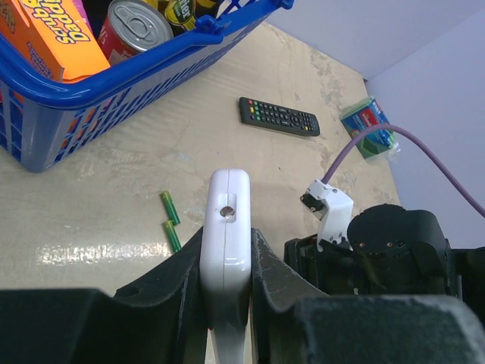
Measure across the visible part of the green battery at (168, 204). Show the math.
Actual span ≈ 4.3 cm
Edges: (164, 192), (176, 225)
Span in pixels = √((176 - 164)² + (225 - 192)²) = 35 px
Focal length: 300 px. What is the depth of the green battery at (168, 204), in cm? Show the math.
Distance from the camera = focal length · actual span / span in pixels = 300 · 4.3 / 35 = 36.9 cm
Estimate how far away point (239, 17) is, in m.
0.24
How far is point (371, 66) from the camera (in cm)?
85.8
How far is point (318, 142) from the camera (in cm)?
62.2
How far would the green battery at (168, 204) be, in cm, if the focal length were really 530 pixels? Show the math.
Distance from the camera = focal length · actual span / span in pixels = 530 · 4.3 / 35 = 65.1 cm
